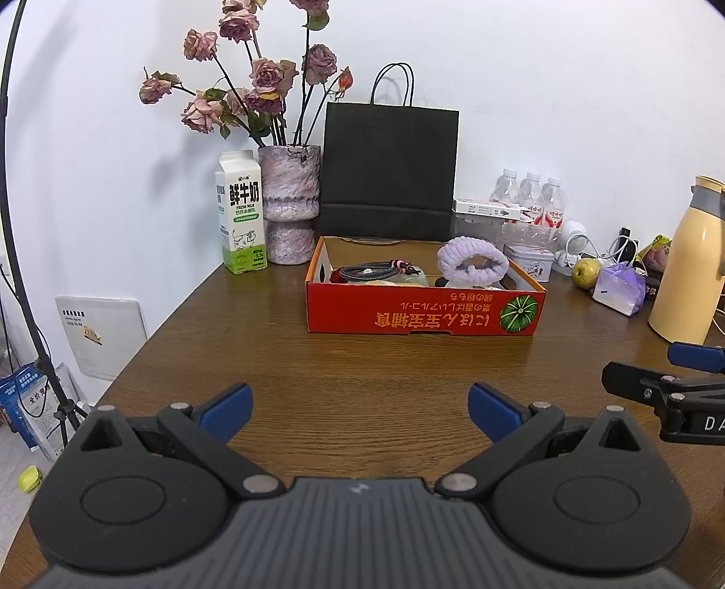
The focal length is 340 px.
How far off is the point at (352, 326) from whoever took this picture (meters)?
I'd say 0.438 m.
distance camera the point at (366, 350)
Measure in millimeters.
410 mm from the camera.
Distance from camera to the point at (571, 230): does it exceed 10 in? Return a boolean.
True
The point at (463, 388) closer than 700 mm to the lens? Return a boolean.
True
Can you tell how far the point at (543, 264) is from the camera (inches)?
Maybe 25.5 in.
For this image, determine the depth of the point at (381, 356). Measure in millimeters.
I'd say 403 mm.
